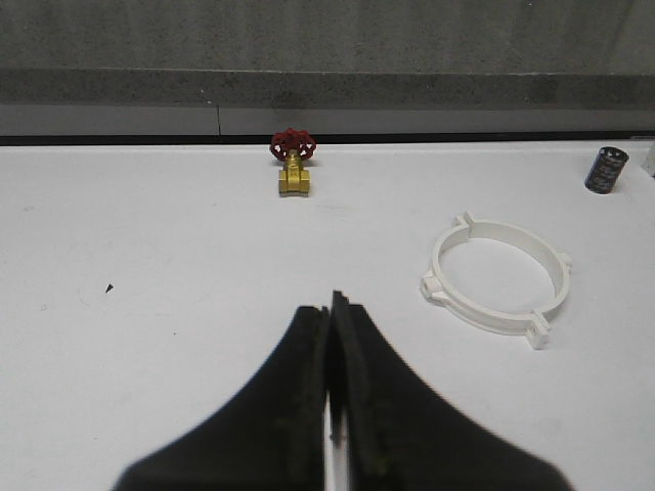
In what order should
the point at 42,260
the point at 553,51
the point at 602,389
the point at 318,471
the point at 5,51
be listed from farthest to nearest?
the point at 553,51
the point at 5,51
the point at 42,260
the point at 602,389
the point at 318,471

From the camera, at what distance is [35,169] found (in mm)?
558

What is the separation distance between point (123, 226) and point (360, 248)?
235mm

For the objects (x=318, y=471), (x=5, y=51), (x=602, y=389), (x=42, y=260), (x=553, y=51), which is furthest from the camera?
(x=553, y=51)

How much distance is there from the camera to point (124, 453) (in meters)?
0.33

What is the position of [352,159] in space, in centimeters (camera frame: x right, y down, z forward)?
(2.9, -7.7, 60.7)

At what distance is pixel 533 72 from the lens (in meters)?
0.58

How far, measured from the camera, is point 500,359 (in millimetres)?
402

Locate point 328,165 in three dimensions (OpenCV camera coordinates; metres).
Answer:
(0.000, -0.068, 0.594)

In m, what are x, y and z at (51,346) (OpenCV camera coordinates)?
(-0.213, 0.095, 0.390)

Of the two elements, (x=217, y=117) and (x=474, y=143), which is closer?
(x=217, y=117)

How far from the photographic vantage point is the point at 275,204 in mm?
536

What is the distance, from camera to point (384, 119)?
0.62m

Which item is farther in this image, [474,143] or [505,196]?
[474,143]

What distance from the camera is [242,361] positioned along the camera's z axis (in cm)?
38.9

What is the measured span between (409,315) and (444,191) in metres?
0.19

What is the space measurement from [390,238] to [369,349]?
16.17 inches

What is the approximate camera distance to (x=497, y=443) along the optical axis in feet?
0.22

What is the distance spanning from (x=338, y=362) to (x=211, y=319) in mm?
328

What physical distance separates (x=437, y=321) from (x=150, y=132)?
0.40 meters

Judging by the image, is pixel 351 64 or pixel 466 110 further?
pixel 466 110

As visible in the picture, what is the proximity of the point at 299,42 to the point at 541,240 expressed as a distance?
36.5 cm

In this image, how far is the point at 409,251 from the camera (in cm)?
49.3
